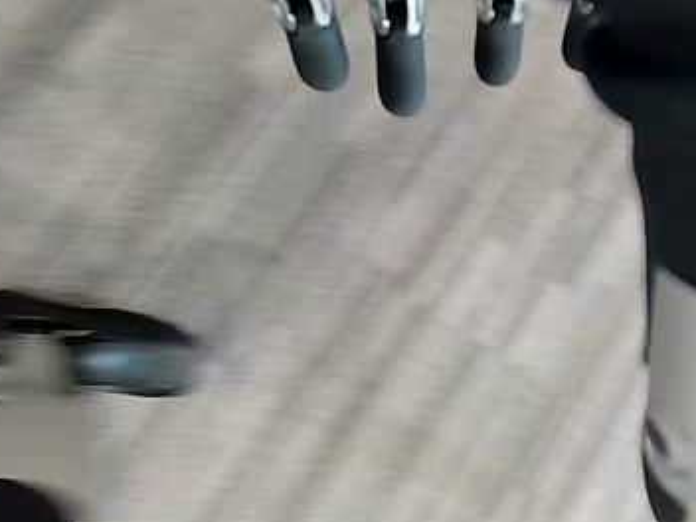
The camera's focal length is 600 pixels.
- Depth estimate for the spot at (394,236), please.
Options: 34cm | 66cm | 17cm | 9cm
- 66cm
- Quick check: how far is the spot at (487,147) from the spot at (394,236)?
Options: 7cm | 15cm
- 15cm
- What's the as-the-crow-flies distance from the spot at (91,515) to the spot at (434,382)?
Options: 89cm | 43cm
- 43cm
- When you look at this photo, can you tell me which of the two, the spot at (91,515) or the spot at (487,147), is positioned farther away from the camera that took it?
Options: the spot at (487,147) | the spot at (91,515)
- the spot at (487,147)
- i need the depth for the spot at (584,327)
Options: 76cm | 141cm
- 76cm
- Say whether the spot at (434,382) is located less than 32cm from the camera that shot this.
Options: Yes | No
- No
